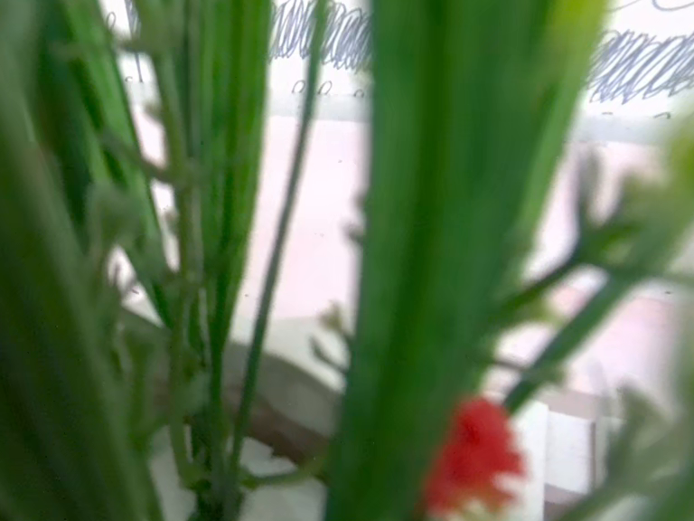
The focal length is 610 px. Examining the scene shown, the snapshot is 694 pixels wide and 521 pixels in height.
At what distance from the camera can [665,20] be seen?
0.27m

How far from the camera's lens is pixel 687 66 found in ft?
0.94

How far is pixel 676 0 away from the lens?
0.882 feet

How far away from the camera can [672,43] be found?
0.918 ft
